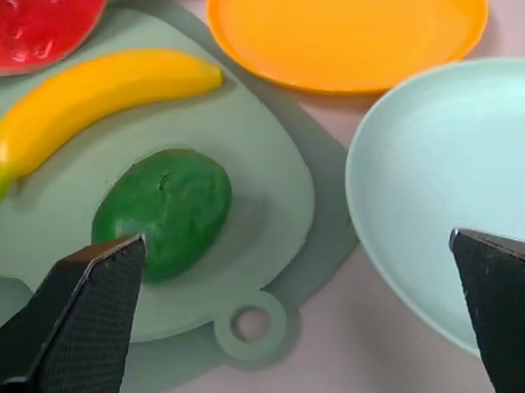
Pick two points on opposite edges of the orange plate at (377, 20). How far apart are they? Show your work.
Real size ≈ 19.0 cm
Opposite edges: (209, 20), (486, 20)
Size in pixels = 486 − 209 = 277 px
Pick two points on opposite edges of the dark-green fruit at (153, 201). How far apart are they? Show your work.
Real size ≈ 5.0 cm
Opposite edges: (121, 177), (211, 244)
Size in pixels = √((211 − 121)² + (244 − 177)²) = 112 px
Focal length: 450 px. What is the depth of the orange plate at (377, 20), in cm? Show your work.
Distance = focal length × real size / size in pixels = 450 × 19.0 / 277 = 30.9 cm
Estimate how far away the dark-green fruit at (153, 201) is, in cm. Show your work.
Distance = focal length × real size / size in pixels = 450 × 5.0 / 112 = 20.1 cm
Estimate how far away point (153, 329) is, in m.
0.215
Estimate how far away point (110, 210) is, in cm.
19.6
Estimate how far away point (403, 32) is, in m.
0.320
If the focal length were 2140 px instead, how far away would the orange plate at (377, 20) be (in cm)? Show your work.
Distance = focal length × real size / size in pixels = 2140 × 19.0 / 277 = 146.8 cm
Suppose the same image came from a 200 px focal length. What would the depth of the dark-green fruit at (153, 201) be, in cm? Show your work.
Distance = focal length × real size / size in pixels = 200 × 5.0 / 112 = 8.9 cm
